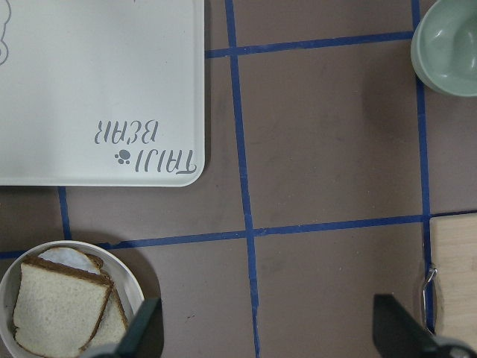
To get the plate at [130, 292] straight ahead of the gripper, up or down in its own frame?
down

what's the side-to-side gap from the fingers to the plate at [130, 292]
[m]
0.164 metres to the left

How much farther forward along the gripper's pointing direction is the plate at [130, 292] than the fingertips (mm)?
302 millimetres

